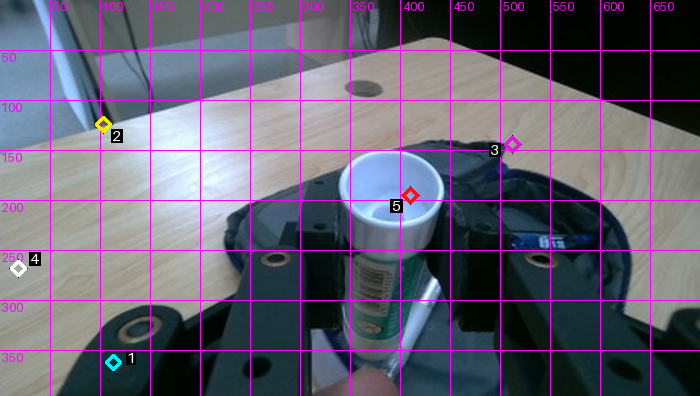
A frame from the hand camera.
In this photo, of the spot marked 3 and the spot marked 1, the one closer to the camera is the spot marked 1.
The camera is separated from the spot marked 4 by 23.5 centimeters.
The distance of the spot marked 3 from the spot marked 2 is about 161.8 centimeters.
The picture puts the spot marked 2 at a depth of 145.7 centimeters.
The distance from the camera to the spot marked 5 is 10.7 centimeters.
